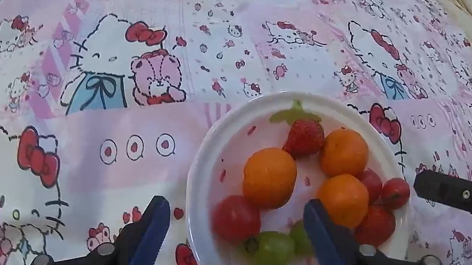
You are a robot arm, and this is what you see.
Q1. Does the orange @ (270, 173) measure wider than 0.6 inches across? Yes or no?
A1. Yes.

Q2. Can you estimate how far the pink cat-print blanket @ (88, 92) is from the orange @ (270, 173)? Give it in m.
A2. Straight line: 0.151 metres.

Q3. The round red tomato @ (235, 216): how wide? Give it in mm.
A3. The round red tomato @ (235, 216): about 31 millimetres.

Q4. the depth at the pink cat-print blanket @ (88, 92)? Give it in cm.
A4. Roughly 16.2 centimetres from the viewpoint.

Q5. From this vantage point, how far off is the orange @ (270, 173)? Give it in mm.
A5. Close to 154 millimetres.

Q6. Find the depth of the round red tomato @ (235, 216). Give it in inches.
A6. 5.7 inches from the camera.

